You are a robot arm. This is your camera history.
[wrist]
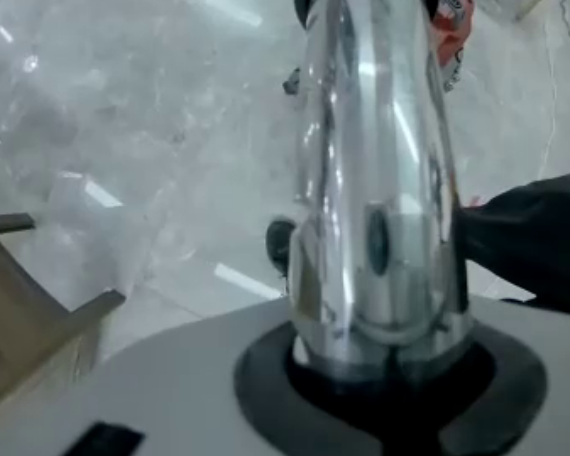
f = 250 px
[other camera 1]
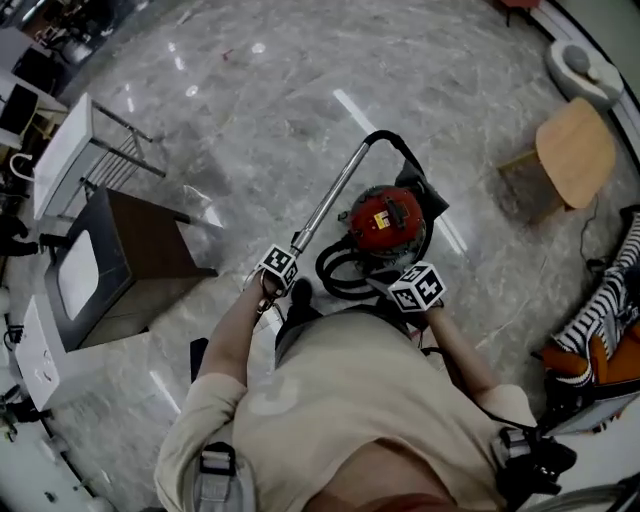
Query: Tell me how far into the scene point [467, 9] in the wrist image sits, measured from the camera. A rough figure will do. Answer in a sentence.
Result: Point [467, 9] in the wrist image sits about 27 centimetres away.
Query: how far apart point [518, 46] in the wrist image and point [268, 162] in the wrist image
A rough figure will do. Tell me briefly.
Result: 126 centimetres or so.
